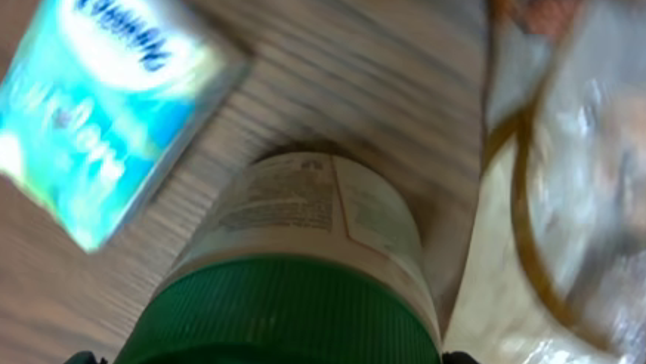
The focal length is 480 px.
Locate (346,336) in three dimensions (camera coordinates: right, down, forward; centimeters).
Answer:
(0.3, 2.3, 7.2)

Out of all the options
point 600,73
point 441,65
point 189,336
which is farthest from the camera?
point 441,65

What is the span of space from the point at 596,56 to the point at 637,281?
0.182 feet

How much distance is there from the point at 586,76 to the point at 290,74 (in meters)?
0.076

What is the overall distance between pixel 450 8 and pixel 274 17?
0.049 metres

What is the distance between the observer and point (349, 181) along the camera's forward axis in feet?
0.431

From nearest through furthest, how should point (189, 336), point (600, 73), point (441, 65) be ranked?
1. point (189, 336)
2. point (600, 73)
3. point (441, 65)

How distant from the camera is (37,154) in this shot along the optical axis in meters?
0.133

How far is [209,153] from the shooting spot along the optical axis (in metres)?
0.157

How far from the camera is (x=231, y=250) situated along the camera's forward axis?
3.45 inches

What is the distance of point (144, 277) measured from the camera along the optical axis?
17.7 centimetres

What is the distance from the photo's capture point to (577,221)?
0.128 meters

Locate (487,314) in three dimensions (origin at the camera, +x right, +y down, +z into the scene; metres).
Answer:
(0.048, 0.039, 0.142)

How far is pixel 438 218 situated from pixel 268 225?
72 millimetres

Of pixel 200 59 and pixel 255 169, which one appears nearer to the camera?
pixel 200 59

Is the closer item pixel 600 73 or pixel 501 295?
pixel 600 73

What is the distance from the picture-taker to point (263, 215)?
4.02 inches

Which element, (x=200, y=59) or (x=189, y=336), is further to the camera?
(x=200, y=59)

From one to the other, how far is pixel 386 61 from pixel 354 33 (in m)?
0.012

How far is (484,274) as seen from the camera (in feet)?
0.476

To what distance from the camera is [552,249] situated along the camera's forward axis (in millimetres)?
133

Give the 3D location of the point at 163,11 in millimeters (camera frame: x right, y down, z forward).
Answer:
(-41, -44, 121)
